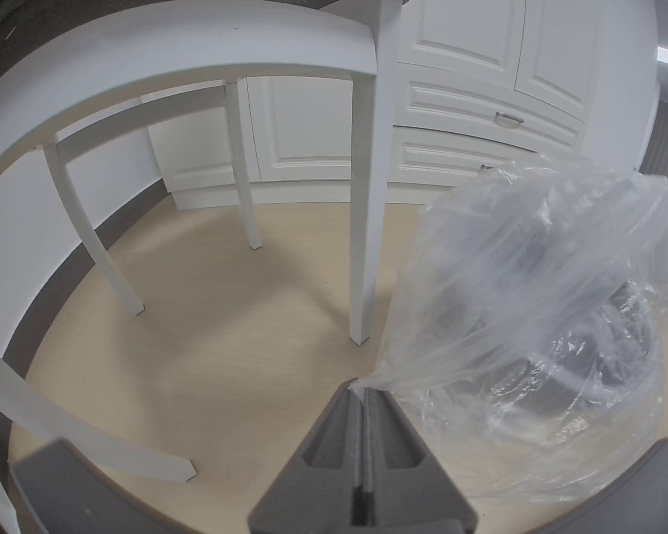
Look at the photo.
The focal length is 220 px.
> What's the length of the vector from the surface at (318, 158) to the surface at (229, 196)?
35.3cm
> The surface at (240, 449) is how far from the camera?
23.1cm
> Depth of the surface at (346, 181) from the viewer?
70.6cm
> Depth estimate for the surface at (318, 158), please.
65.1cm
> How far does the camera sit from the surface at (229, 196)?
74.8cm
